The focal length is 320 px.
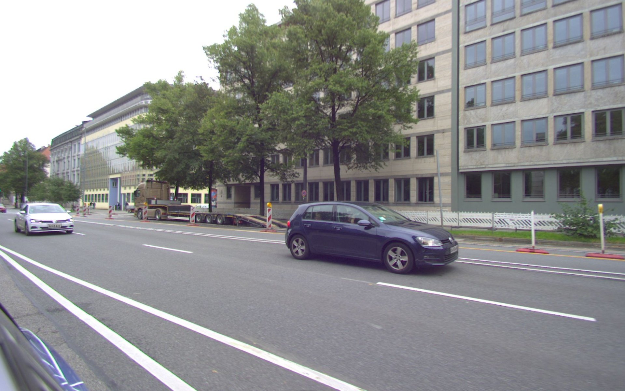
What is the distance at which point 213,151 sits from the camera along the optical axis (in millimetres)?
26788

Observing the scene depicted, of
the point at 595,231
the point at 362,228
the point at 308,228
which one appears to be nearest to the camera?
the point at 362,228

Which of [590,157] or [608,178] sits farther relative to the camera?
[608,178]

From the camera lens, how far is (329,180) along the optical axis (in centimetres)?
3218

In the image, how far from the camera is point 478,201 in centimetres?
2364

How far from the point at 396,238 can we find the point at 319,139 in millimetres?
15922

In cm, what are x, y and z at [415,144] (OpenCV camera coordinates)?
(883, -395, 2656)

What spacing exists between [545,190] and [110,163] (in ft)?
258

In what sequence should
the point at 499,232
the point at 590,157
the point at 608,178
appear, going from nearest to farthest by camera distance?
1. the point at 499,232
2. the point at 590,157
3. the point at 608,178

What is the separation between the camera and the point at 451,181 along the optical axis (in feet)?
80.6

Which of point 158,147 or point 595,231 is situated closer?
point 595,231

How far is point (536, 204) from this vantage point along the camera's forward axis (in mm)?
21353

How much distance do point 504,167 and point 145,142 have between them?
30.6 meters

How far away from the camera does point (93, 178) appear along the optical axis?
78994mm

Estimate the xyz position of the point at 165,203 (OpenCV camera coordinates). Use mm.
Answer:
(-13420, 811, 30756)

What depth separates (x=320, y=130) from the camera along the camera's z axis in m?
19.8

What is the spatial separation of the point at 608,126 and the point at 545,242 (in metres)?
15.0

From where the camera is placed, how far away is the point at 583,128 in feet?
79.2

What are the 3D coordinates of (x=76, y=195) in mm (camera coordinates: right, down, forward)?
(-43207, 226, 60849)

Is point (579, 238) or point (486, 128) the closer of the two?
point (579, 238)

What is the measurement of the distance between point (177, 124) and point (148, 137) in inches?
132

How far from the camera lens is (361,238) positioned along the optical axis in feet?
23.0

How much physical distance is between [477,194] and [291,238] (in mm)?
25316
